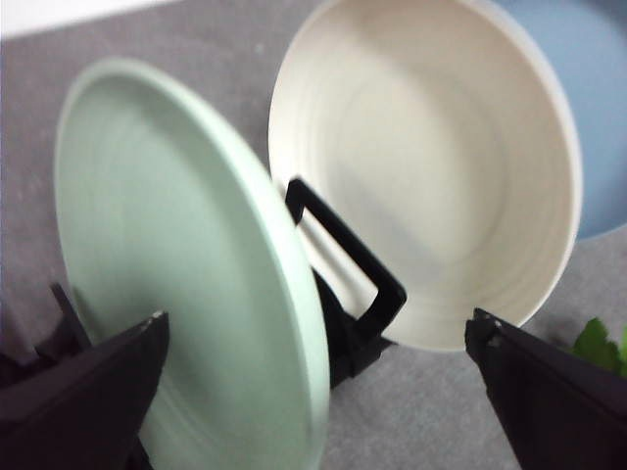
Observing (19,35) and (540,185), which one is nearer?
(540,185)

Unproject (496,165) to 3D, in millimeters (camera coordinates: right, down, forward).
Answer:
(83, -33, 211)

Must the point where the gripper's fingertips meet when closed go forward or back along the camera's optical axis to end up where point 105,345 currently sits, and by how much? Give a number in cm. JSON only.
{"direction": "back", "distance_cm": 2.4}

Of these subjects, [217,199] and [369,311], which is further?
[369,311]

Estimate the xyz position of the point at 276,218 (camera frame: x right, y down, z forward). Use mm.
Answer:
(-14, -5, 144)

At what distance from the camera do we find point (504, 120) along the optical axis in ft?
0.654

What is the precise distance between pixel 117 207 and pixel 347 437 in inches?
7.51

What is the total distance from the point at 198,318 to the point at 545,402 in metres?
0.154

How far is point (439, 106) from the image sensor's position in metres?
0.232

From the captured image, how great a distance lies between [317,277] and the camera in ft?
1.030

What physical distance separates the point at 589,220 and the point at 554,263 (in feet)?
0.528

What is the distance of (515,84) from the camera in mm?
189

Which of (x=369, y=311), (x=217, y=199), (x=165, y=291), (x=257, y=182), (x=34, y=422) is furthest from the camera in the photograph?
(x=369, y=311)

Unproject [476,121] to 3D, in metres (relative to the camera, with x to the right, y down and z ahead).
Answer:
(0.074, -0.054, 0.212)

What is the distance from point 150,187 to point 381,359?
0.193m

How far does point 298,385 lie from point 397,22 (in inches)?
7.08

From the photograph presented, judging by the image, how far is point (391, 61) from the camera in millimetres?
246

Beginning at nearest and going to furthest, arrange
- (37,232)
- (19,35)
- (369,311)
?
(369,311) → (37,232) → (19,35)

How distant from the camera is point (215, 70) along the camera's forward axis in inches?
18.93

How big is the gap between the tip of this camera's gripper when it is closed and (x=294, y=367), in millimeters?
34

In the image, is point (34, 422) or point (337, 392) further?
point (337, 392)

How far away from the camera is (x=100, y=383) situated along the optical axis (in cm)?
9.7

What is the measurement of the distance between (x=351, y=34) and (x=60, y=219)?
19.3 centimetres

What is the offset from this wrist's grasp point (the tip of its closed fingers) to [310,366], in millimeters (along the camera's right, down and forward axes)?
(-3, 15, 9)

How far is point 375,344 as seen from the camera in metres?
0.293

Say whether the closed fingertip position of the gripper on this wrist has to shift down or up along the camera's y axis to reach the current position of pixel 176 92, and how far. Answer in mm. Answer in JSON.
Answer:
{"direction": "up", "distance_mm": 78}

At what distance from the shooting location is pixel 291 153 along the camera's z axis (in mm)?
313
